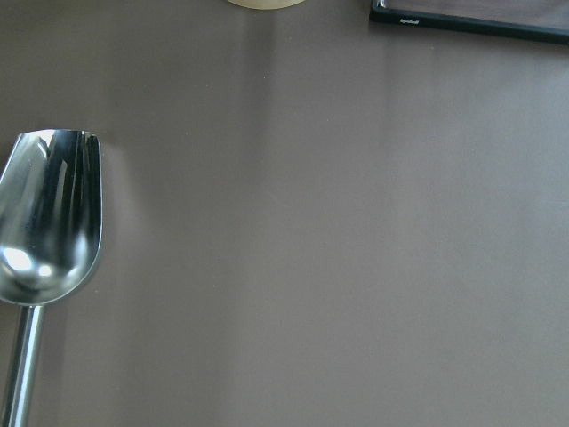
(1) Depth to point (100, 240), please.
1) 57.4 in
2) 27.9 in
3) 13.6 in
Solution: 3) 13.6 in
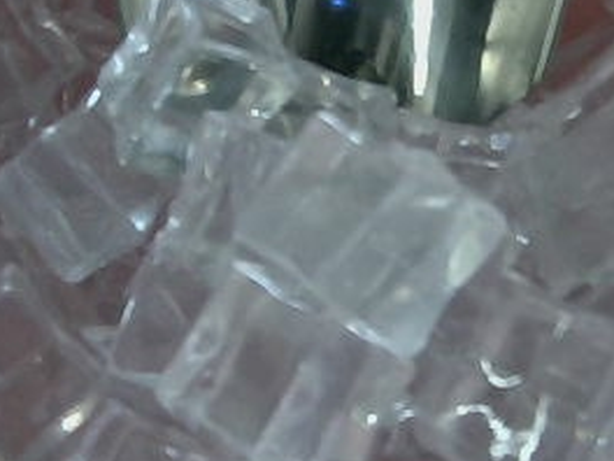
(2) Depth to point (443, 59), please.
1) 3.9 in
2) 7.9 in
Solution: 2) 7.9 in
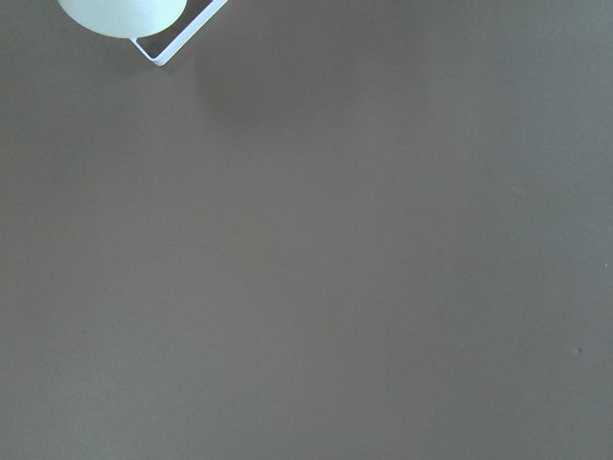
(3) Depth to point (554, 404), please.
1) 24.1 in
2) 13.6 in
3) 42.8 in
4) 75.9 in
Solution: 2) 13.6 in
